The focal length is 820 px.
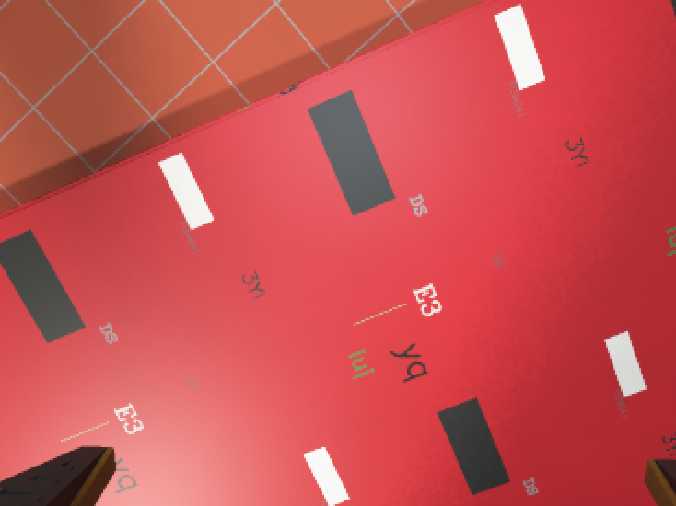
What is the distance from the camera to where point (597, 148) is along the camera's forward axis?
216mm

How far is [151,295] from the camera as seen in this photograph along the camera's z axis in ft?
0.746

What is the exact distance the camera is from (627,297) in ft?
0.742

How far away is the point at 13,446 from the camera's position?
0.786ft

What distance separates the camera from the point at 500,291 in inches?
8.90

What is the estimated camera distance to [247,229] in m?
0.222

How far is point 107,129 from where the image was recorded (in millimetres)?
228

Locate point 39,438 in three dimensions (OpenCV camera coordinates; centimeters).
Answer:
(-8.8, 5.5, 23.9)

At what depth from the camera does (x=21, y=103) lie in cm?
22.7

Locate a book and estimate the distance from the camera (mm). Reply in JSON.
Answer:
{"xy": [395, 291], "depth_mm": 226}

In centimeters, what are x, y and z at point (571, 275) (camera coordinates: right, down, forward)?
(6.4, 0.6, 22.5)
